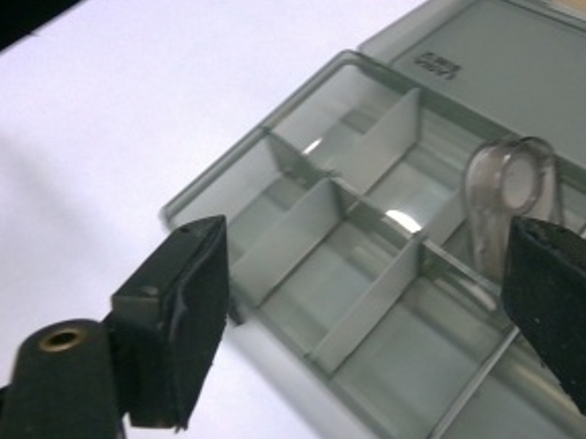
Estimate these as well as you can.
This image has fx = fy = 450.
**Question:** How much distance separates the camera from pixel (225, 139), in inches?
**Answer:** Roughly 10.8 inches.

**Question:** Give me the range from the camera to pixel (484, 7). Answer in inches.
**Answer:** Around 10.9 inches.

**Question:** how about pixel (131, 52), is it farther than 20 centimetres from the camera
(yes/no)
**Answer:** Yes.

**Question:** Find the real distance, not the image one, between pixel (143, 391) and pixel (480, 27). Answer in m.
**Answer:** 0.284 metres

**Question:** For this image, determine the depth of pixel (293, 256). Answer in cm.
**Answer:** Roughly 21.4 centimetres.

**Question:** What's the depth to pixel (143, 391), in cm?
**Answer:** The camera is 7.2 centimetres from pixel (143, 391).

